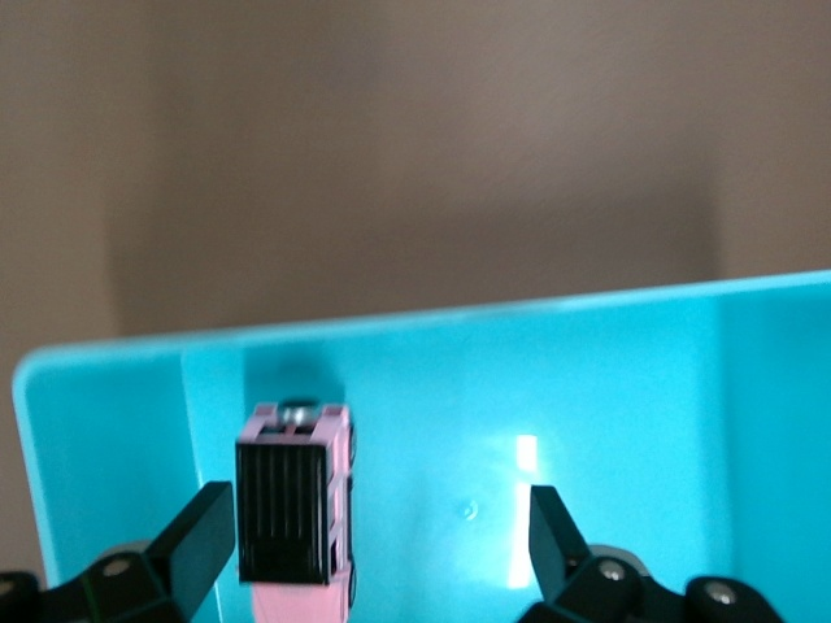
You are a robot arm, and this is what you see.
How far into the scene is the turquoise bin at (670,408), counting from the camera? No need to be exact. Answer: approx. 27 cm
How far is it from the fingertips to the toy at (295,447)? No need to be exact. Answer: approx. 8 cm
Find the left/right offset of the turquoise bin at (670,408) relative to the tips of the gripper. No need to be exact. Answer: 15 cm right
